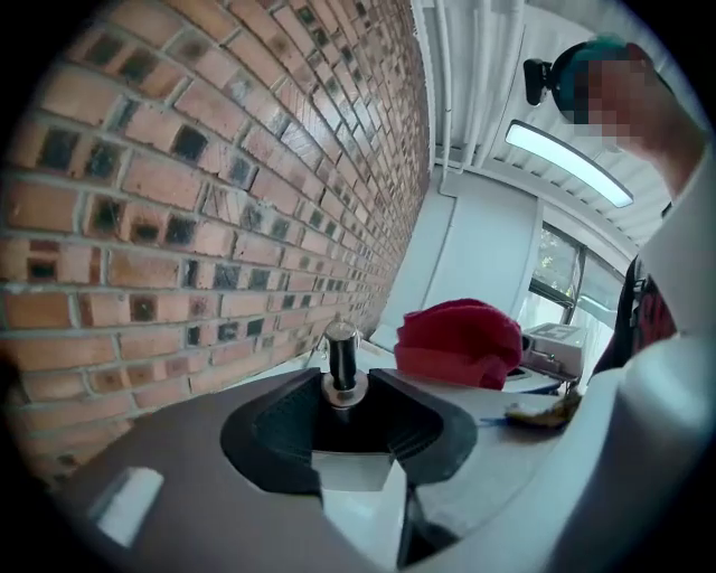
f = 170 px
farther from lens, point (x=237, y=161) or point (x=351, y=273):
point (x=351, y=273)
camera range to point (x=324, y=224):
0.471 metres
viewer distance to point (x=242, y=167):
0.213 metres
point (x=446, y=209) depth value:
1.658 metres
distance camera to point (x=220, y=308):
0.273 metres
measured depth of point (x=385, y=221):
0.900 metres
